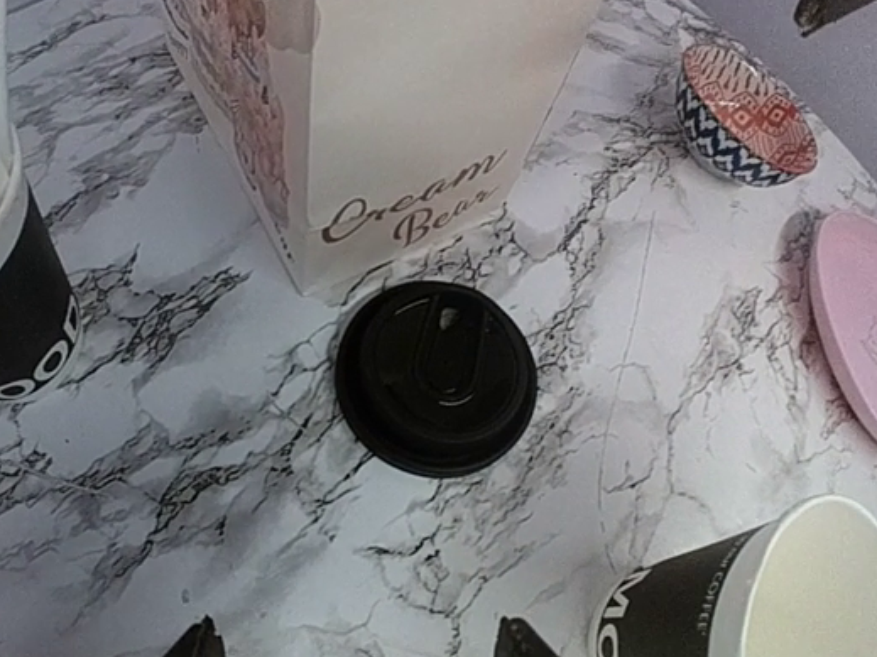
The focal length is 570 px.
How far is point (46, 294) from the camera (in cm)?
18.6
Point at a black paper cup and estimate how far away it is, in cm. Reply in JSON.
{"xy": [746, 639], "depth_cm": 11.0}
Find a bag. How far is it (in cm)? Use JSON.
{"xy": [374, 80], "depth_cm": 15.2}
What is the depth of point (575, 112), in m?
0.335
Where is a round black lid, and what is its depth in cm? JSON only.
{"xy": [435, 367], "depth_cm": 23.3}
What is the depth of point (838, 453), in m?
0.256
